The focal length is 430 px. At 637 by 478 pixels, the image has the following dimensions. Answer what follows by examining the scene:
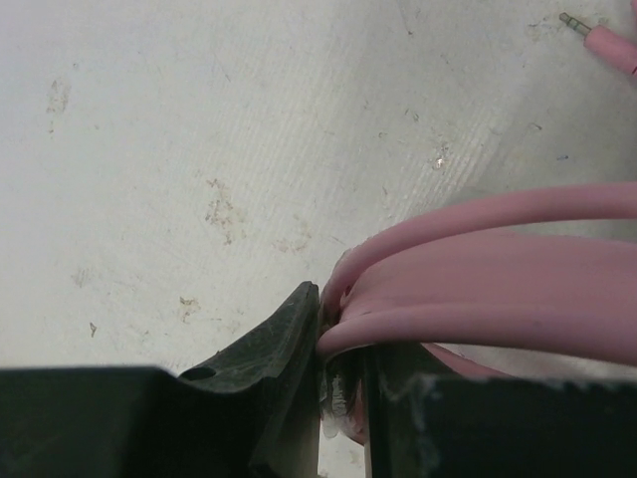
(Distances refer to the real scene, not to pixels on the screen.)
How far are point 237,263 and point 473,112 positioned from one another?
5.95 inches

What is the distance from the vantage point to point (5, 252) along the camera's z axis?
35.1 centimetres

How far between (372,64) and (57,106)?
21.8 cm

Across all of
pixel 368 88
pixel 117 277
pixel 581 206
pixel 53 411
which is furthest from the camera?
pixel 117 277

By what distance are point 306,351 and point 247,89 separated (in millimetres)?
173

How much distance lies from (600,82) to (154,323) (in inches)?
11.11

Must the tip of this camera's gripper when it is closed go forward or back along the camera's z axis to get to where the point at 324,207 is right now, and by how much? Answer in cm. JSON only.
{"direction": "forward", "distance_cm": 7.3}

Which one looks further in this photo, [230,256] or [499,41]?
[230,256]

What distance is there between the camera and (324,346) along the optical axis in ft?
0.337

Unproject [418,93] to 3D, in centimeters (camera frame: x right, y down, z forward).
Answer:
(4.5, -6.6, 19.1)

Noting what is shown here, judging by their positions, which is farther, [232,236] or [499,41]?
[232,236]

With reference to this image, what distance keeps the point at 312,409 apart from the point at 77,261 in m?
0.273

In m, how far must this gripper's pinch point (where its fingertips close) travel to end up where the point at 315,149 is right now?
0.095

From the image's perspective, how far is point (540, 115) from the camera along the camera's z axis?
6.70 inches

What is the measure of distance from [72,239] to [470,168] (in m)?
0.273

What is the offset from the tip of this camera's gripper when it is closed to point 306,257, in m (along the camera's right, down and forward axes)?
(-0.014, -0.009, 0.084)

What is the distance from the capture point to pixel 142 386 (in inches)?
1.38

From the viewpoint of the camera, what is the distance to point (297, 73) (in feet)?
0.707

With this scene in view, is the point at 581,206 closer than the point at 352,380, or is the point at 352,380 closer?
the point at 581,206

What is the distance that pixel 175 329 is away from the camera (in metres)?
0.287

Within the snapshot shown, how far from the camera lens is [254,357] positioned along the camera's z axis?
0.085 m

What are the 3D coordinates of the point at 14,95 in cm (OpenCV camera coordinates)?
(-20.7, -9.8, 31.2)

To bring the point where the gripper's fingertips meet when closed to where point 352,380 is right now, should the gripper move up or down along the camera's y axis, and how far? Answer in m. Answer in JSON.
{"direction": "down", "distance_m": 0.019}

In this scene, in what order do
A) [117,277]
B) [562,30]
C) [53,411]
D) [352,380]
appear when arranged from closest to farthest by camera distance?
[53,411]
[352,380]
[562,30]
[117,277]

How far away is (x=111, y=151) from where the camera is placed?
0.281m

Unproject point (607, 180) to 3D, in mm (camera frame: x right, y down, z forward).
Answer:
(118, -24, 165)

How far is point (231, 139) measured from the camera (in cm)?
24.0
